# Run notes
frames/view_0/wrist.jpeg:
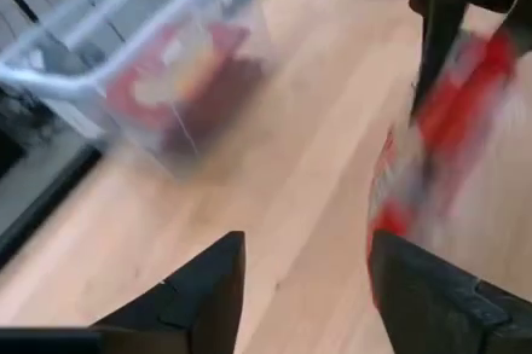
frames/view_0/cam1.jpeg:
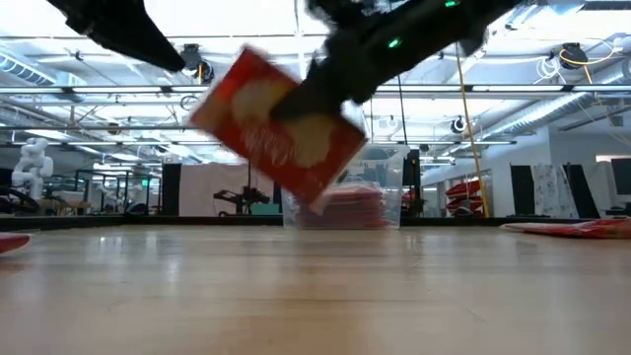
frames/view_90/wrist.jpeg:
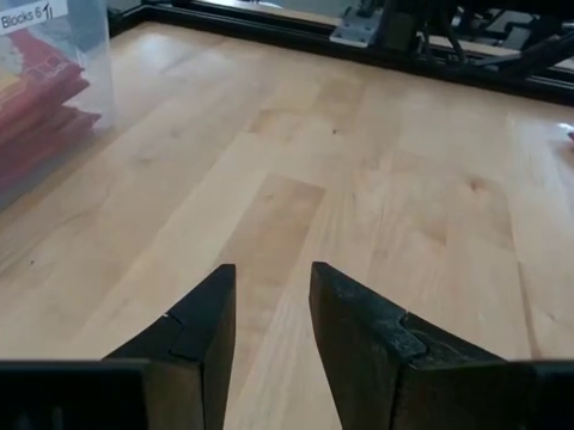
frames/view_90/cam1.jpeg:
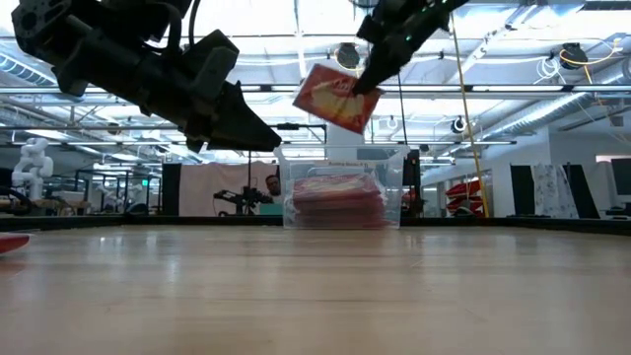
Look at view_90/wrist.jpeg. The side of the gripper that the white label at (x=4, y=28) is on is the left.
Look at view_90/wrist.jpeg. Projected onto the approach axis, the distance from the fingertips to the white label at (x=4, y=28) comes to 0.153 m.
